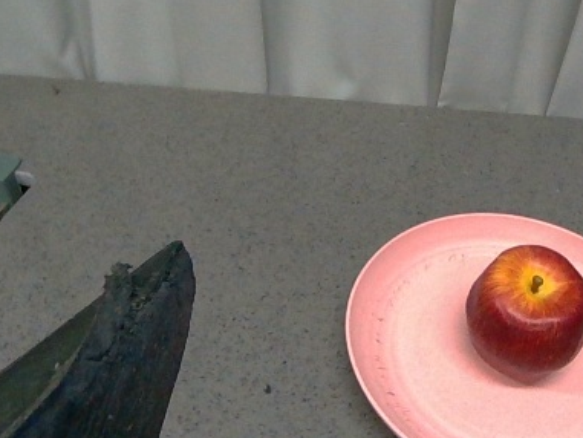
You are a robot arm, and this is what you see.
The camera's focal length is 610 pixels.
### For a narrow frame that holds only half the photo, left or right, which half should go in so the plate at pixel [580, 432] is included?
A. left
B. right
B

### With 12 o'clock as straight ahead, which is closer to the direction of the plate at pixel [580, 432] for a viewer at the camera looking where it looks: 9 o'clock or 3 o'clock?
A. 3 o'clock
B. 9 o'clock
A

